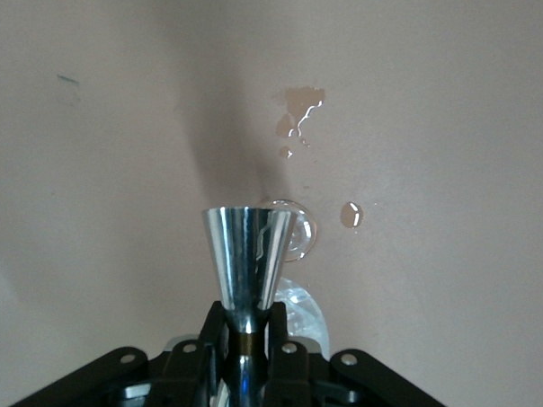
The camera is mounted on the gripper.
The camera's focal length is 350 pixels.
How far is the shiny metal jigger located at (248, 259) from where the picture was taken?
13.2 cm

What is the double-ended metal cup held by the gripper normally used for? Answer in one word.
Measuring

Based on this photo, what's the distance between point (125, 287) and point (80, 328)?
9.9 cm

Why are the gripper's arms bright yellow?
They're not yellow; they're black.

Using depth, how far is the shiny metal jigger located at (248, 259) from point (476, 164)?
26.0 cm

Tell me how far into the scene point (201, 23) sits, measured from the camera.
27.6 cm

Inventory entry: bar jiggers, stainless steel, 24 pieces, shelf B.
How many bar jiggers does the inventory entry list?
The entry lists 24 pieces.

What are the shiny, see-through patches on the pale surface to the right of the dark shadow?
Spilled drops of liquid

